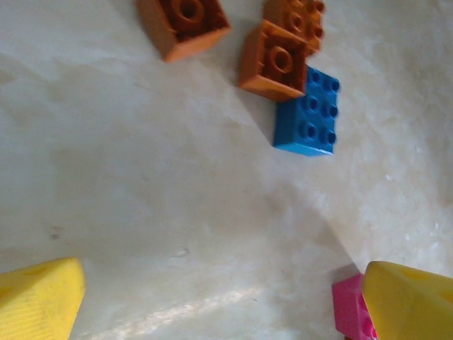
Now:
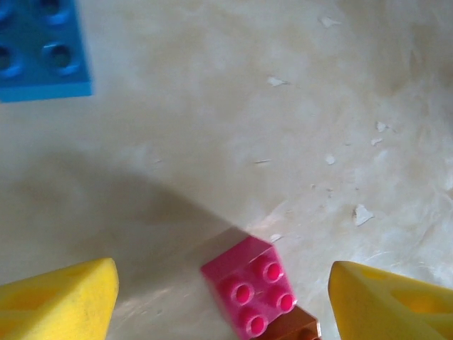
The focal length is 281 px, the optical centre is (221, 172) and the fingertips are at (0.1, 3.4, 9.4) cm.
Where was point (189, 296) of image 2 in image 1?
[322, 303]
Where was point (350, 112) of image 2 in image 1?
[422, 210]
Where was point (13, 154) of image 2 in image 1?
[269, 178]
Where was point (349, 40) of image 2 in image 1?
[427, 164]
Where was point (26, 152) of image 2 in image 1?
[275, 179]
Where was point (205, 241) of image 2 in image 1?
[338, 267]
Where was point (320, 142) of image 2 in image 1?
[404, 224]
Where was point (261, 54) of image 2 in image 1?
[385, 159]
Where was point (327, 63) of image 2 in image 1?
[415, 174]
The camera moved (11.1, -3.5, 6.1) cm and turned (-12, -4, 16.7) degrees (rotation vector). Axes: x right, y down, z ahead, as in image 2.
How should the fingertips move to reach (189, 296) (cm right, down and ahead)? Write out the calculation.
In image 1: (322, 303)
Lens distortion: small
Corrected for the turn = (322, 303) rotated by (12, 4, -16.7) degrees = (362, 205)
Disparity in x = 362 − 189 = 173 px
Pixels from centre = 362 − 221 = 141 px
Depth = (focal length × move right − pixels from centre × move ahead) ÷ disparity = (281 × 11.1 − 141 × 6.1) ÷ 173 = (3119.1 − 860.1) ÷ 173 = 2259 ÷ 173 = 13.1 cm
Right of the camera = (x − centre x) × depth ÷ focal length = (189 − 221) × 13.1 ÷ 281 = -1.5 cm
Down from the camera = (y − centre y) × depth ÷ focal length = (296 − 172) × 13.1 ÷ 281 = 5.8 cm
Offset = (right, down, depth) − fingertips = (-1.5, 5.8, 13.1) − (0.1, 3.4, 9.4) = (-1.6, 2.4, 3.7) cm
Is that point where the fingertips would close? no
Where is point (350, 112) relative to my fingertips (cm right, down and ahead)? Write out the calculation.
In image 1: (422, 210)
Lens distortion: small
Corrected for the turn = (422, 210) rotated by (12, 4, -16.7) degrees = (451, 85)
Disparity in x = 451 − 350 = 101 px
Pixels from centre = 451 − 221 = 230 px
Depth = (focal length × move right − pixels from centre × move ahead) ÷ disparity = (281 × 11.1 − 230 × 6.1) ÷ 101 = (3119.1 − 1403) ÷ 101 = 1716.1 ÷ 101 = 17.0 cm
Right of the camera = (x − centre x) × depth ÷ focal length = (350 − 221) × 17.0 ÷ 281 = 7.8 cm
Down from the camera = (y − centre y) × depth ÷ focal length = (112 − 172) × 17.0 ÷ 281 = -3.6 cm
Offset = (right, down, depth) − fingertips = (7.8, -3.6, 17.0) − (0.1, 3.4, 9.4) = (7.7, -7.0, 7.6) cm
Is that point where the fingertips would close? no
